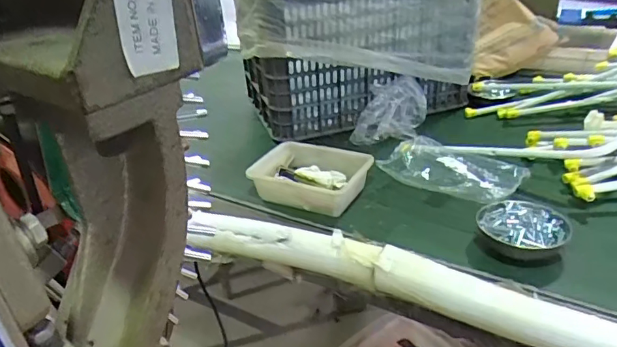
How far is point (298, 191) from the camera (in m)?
1.046
